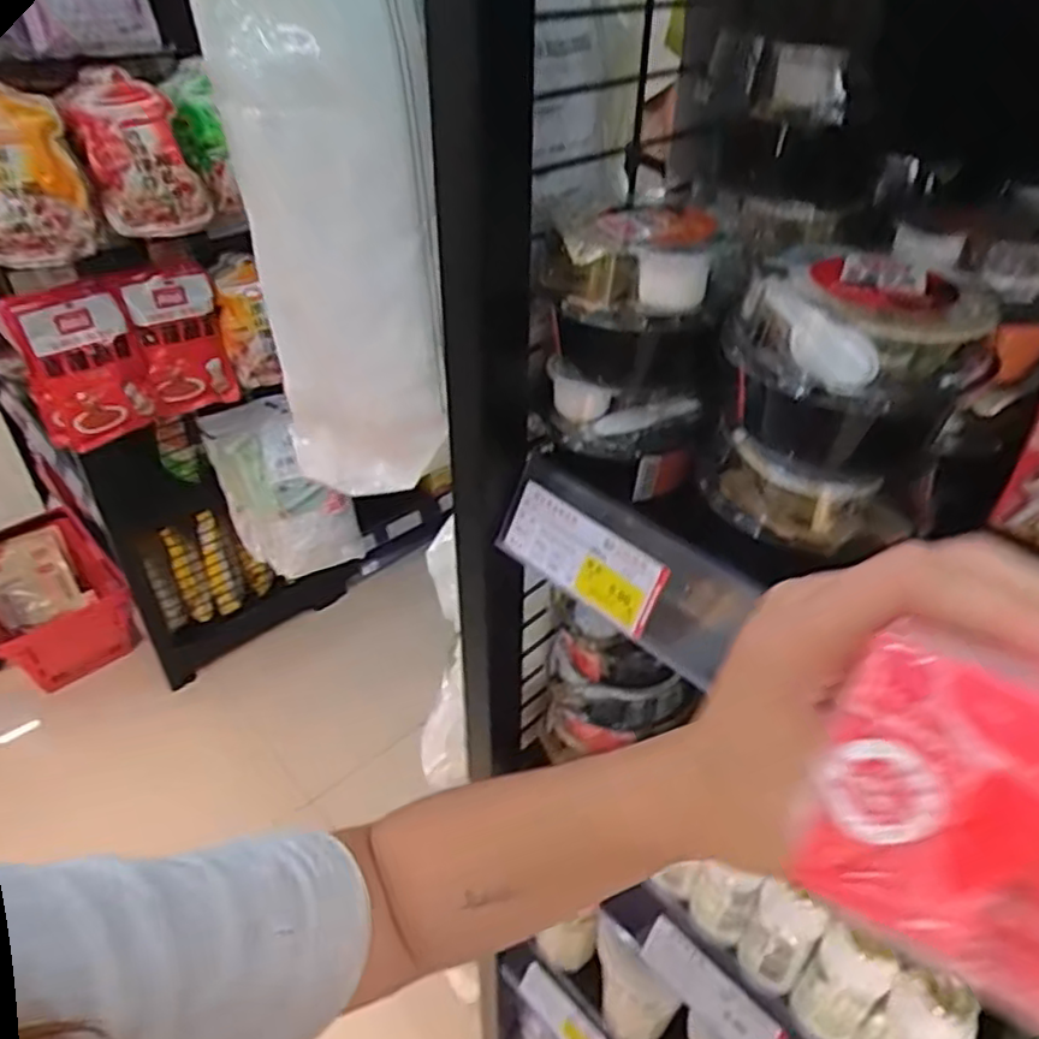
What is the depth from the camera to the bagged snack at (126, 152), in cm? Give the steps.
Edge pixels: (96, 66), (169, 239)
Real size across the view ≈ 26.1 cm
Apparent size = √((169 - 96)² + (239 - 66)²) = 188 px
Focal length ≈ 780 px
Distance from the camera = focal length × real size / apparent size = 780 × 26.1 / 188 = 108.3 cm
